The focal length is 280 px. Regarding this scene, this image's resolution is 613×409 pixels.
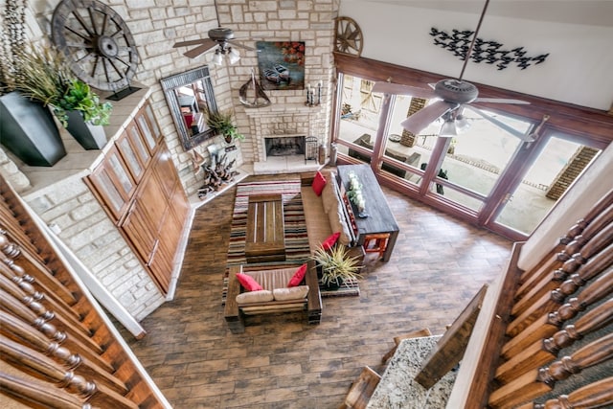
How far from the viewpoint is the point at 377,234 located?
4133 mm

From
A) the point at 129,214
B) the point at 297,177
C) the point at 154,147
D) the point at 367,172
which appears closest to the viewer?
the point at 129,214

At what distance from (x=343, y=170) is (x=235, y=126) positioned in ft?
8.27

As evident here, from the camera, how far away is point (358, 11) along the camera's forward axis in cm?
461

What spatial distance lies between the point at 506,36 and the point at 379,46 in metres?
1.81

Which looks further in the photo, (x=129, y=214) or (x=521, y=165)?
(x=521, y=165)

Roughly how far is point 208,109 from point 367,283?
4238 mm

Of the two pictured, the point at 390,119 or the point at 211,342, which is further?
the point at 390,119

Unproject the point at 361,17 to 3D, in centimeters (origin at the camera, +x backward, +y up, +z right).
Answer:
(-462, 311, 92)

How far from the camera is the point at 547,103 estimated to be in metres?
3.59

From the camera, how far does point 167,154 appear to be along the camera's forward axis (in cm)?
459

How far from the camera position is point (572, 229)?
3.83 ft

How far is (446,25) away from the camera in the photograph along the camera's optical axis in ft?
12.8

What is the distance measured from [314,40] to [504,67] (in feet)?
10.0

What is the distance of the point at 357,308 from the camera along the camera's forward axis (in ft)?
13.1

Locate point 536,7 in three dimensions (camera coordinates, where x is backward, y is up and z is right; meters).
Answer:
(-3.22, 2.29, 2.67)

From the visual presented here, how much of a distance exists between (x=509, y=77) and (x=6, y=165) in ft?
17.9

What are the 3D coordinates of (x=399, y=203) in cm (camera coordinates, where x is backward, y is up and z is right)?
(-564, 2, 190)

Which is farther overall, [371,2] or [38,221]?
[371,2]

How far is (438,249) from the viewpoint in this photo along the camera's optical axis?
15.6ft

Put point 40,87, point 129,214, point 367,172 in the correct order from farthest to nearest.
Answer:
point 367,172, point 129,214, point 40,87

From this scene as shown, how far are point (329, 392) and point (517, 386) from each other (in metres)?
2.77

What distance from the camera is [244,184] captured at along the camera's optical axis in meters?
6.00
